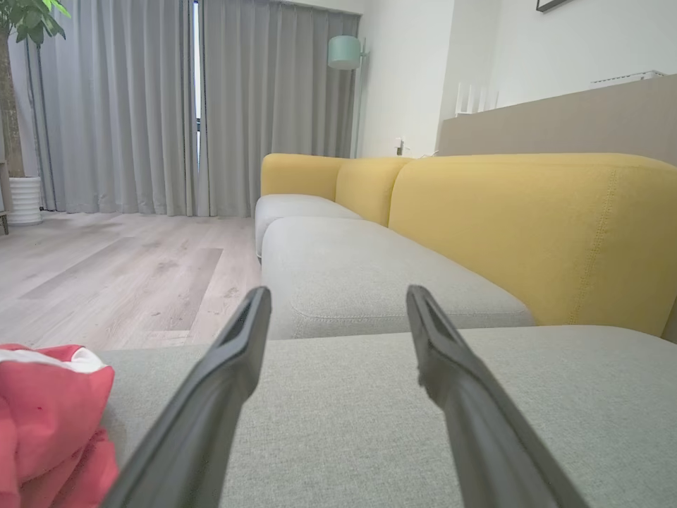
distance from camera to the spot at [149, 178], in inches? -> Roughly 128.8 inches from the viewpoint.
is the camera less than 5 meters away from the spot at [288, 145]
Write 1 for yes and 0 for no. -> 1
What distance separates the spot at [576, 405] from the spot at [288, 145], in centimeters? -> The distance is about 345.7 centimeters.
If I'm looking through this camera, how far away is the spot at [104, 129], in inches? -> Depth: 121.7 inches.
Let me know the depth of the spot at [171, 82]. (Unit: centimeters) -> 313.2 centimeters or so.
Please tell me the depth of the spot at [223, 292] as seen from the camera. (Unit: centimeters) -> Depth: 155.4 centimeters.
